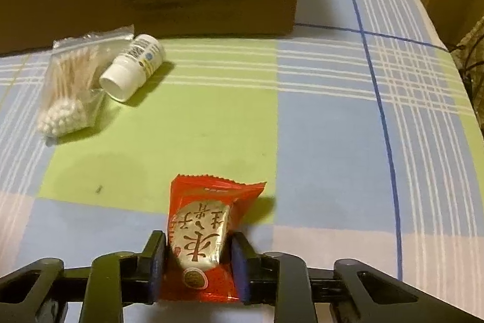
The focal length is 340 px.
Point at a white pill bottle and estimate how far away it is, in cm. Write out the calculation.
Location: (143, 56)
Edges: (107, 94), (158, 41)
Apparent size = √((158 − 107)² + (94 − 41)²) = 74 px
True size ≈ 5.3 cm
Depth = focal length × true size ÷ apparent size = 340 × 5.3 ÷ 74 = 24.4 cm
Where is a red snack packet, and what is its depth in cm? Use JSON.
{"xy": [209, 208], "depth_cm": 14.3}
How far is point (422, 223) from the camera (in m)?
0.170
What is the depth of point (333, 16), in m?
0.267
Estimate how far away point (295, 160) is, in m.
0.201
